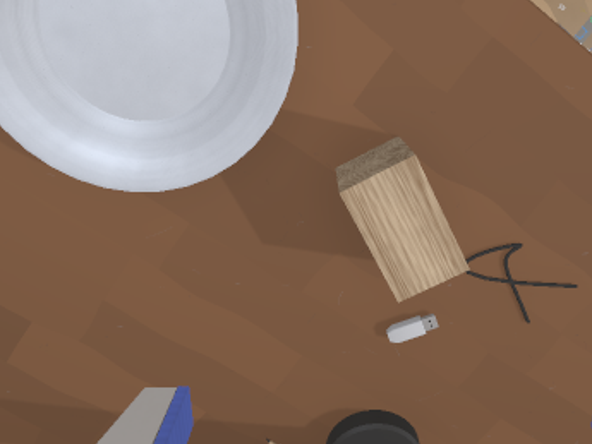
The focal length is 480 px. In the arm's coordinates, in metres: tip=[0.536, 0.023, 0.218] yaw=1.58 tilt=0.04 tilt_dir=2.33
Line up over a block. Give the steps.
Block: pixel (400, 218)
Where the gripper would land: (332, 120)
Offset right in the image ≈ 0.043 m
Offset up in the image ≈ -0.055 m
Image right, in the arm's axes = (cos(yaw), sin(yaw)) = (cos(1.58), sin(1.58)) = (-0.009, 1.000)
Image up, in the arm's axes = (-sin(yaw), cos(yaw)) = (-1.000, -0.009)
Move = offset right * image right + offset up * image up = 0.043 * (-0.009, 1.000) + (-0.055) * (-1.000, -0.009) = (0.055, 0.043) m
New position = tip + move = (0.536, 0.023) + (0.055, 0.043) = (0.591, 0.066) m
Length of the move = sqrt(0.055^2 + 0.043^2) = 0.070 m
Already lined up (within 0.02 m)? 0.070 >= 0.02, so no
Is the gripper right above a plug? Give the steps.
Plug: pixel (410, 328)
Where the gripper would land: (332, 120)
Offset right in the image ≈ 0.067 m
Offset up in the image ≈ -0.176 m
Image right, in the arm's axes = (cos(yaw), sin(yaw)) = (cos(1.58), sin(1.58)) = (-0.009, 1.000)
Image up, in the arm's axes = (-sin(yaw), cos(yaw)) = (-1.000, -0.009)
Move = offset right * image right + offset up * image up = 0.067 * (-0.009, 1.000) + (-0.176) * (-1.000, -0.009) = (0.175, 0.069) m
New position = tip + move = (0.536, 0.023) + (0.175, 0.069) = (0.711, 0.092) m
Length of the move = sqrt(0.175^2 + 0.069^2) = 0.188 m
Lined up (within 0.02 m)? 0.188 >= 0.02, so no
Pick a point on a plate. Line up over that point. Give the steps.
Plate: pixel (120, 6)
Where the gripper would land: (332, 120)
Offset right in the image ≈ -0.146 m
Offset up in the image ≈ 0.079 m
Image right, in the arm's axes = (cos(yaw), sin(yaw)) = (cos(1.58), sin(1.58)) = (-0.009, 1.000)
Image up, in the arm's axes = (-sin(yaw), cos(yaw)) = (-1.000, -0.009)
Move = offset right * image right + offset up * image up = -0.146 * (-0.009, 1.000) + 0.079 * (-1.000, -0.009) = (-0.078, -0.147) m
New position = tip + move = (0.536, 0.023) + (-0.078, -0.147) = (0.458, -0.124) m
Length of the move = sqrt((-0.078)^2 + (-0.147)^2) = 0.166 m
Already lined up (within 0.02 m)? 0.166 >= 0.02, so no
